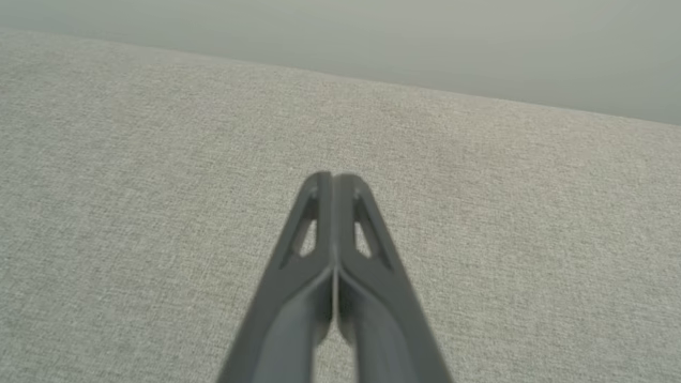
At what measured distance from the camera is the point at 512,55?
561 millimetres

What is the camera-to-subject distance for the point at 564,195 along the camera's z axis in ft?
1.090

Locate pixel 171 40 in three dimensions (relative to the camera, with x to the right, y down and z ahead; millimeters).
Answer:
(-217, -194, 650)

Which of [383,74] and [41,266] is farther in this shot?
[383,74]

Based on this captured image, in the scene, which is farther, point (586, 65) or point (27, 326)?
point (586, 65)

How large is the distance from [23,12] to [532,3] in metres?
0.653

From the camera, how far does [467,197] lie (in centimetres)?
31.9

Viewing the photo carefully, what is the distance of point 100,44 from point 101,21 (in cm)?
28.1

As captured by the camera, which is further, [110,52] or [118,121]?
[110,52]

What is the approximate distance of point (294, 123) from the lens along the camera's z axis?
0.352m

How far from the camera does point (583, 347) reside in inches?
10.01

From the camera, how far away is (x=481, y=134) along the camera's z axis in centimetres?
37.0

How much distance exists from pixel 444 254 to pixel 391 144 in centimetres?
9.2

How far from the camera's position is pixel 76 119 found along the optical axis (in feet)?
1.097

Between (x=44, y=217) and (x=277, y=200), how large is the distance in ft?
0.403

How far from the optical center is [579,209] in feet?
1.059

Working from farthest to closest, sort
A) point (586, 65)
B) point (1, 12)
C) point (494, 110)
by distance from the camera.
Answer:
point (1, 12) > point (586, 65) > point (494, 110)

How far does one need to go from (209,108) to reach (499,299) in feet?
0.718

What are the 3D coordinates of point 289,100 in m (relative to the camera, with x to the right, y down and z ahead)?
(-0.037, -0.066, 0.374)

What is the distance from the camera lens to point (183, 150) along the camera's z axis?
0.319 m

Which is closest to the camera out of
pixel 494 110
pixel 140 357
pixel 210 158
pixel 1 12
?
pixel 140 357

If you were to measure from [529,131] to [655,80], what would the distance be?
0.864 ft

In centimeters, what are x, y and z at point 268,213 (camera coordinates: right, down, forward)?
(-3.9, 1.2, 28.6)
